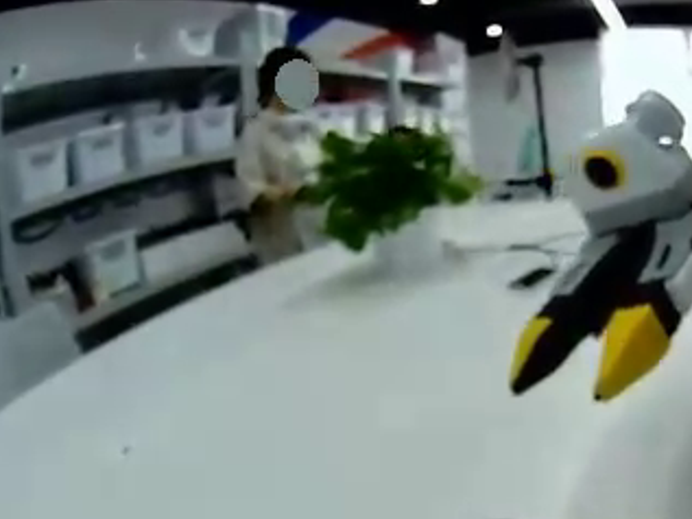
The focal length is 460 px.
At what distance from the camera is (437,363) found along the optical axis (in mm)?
487

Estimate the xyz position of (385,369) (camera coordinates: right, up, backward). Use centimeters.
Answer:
(4.2, -12.1, -49.9)

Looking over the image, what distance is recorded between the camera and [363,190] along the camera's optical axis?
0.87m

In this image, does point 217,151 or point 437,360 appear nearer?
point 437,360

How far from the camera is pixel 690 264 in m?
0.18

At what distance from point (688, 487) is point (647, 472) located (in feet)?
0.11

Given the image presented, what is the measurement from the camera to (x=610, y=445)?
10.79 inches

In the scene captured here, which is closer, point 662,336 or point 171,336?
point 662,336

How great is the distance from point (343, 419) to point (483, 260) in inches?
23.85

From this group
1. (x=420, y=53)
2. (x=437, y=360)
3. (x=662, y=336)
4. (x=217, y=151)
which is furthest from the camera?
(x=420, y=53)

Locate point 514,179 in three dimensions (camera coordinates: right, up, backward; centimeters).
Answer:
(79.6, 41.4, -216.3)

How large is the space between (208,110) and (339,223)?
1778mm

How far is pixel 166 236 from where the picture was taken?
106.49 inches

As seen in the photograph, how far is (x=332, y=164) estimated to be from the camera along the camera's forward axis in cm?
91.2

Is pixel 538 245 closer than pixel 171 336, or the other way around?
pixel 171 336

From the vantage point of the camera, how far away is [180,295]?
256.0 centimetres

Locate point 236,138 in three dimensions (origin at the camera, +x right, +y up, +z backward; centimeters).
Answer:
(-63.6, 68.4, -250.2)

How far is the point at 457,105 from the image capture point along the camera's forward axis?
4.54m

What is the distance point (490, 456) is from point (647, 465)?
0.12 meters

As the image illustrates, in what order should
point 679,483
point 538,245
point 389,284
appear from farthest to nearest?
1. point 538,245
2. point 389,284
3. point 679,483

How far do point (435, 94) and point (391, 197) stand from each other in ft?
12.91

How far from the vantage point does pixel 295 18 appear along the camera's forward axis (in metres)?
3.53

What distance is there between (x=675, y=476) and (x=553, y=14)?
553.4cm
